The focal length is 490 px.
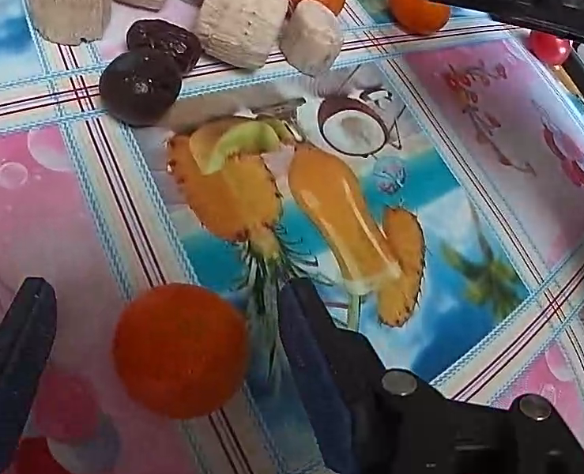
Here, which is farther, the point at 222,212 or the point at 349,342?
the point at 222,212

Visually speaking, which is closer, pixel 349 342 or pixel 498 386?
pixel 349 342

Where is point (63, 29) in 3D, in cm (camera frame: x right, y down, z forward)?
(-8.0, -7.4, 14.8)

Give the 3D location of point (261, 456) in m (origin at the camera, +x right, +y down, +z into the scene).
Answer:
(-0.005, 0.060, 0.124)

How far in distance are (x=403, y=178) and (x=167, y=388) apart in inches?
4.94

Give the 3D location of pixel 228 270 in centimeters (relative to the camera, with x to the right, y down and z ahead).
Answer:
(-1.9, 1.0, 14.4)

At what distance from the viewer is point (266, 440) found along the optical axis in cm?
12.7

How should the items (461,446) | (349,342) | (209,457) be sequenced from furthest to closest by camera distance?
(209,457) > (349,342) > (461,446)

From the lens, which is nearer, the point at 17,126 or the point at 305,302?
the point at 305,302

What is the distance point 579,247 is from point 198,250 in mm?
194

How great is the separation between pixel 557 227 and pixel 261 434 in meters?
0.177

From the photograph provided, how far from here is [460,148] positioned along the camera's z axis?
0.702 feet

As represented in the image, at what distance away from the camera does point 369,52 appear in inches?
8.65

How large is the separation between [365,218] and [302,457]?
0.084m

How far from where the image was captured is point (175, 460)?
11.5 cm

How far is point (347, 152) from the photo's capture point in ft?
0.603

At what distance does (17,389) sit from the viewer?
3.16 inches

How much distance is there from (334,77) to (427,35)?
8.8 cm

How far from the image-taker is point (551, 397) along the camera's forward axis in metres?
0.172

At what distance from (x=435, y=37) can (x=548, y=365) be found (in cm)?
18.0

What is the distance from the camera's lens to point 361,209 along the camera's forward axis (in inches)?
6.87

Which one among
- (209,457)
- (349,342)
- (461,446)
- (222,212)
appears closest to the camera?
(461,446)

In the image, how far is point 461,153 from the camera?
212 mm
